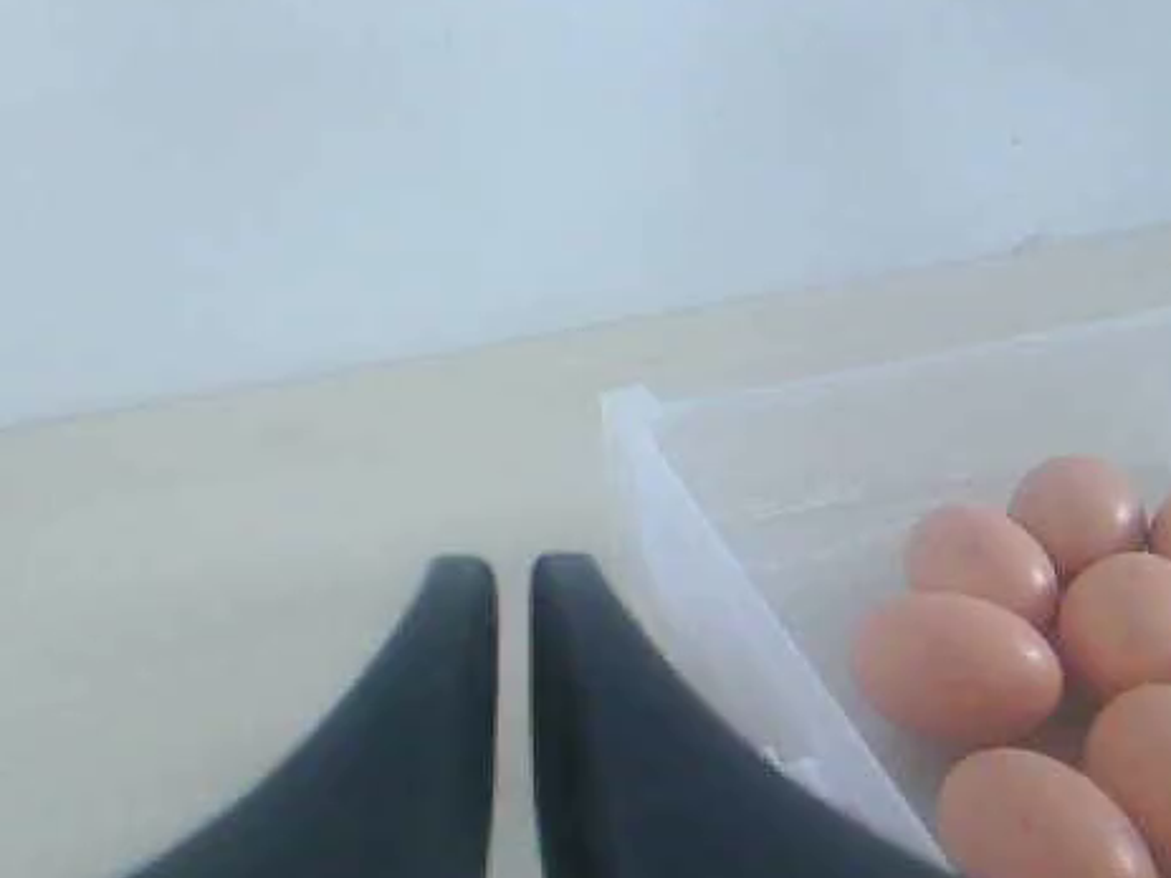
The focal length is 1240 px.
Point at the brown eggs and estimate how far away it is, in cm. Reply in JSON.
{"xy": [959, 669], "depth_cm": 33.4}
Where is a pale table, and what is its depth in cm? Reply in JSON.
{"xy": [94, 641], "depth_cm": 44.9}
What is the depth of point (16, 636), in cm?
45.8
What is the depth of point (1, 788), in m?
0.387
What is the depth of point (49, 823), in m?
0.370
